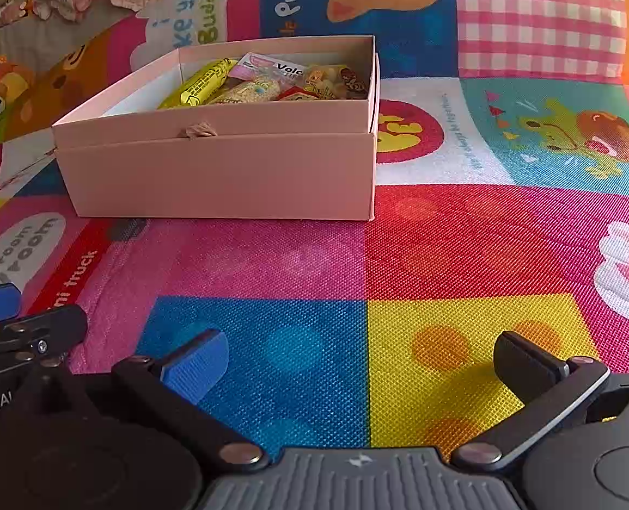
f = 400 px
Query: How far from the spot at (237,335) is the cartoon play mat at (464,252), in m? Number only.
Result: 0.120
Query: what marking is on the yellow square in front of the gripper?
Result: Orange dots
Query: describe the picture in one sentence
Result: An open pink box holding packaged snacks sits on a colorful patchwork-print cloth, with black gripper parts in the foreground.
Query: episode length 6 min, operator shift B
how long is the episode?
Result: 6 min
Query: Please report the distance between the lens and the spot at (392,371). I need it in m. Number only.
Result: 0.151
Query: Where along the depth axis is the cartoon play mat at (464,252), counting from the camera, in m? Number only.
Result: 0.199
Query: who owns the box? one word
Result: Unknown
